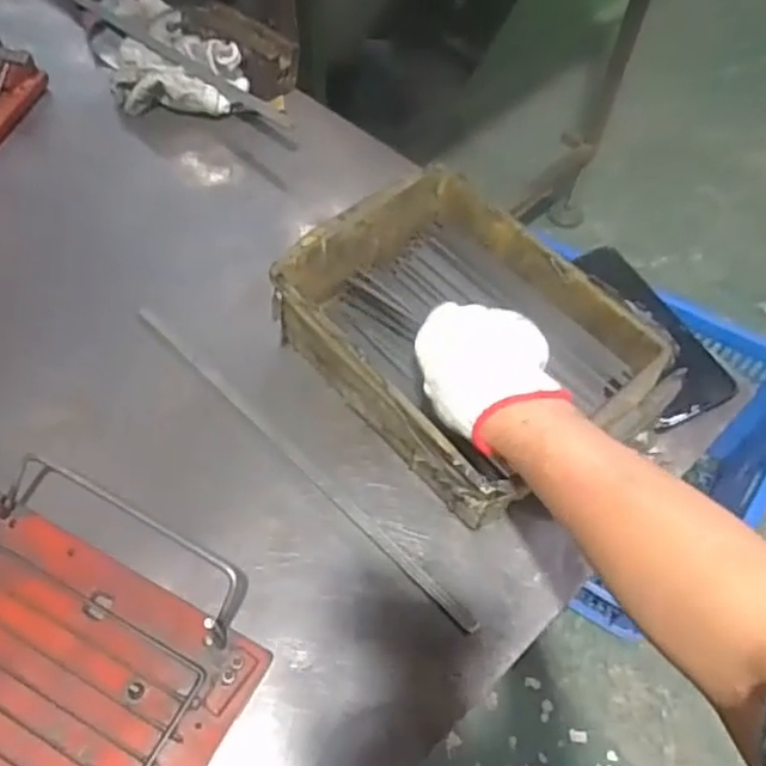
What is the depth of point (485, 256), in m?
0.518
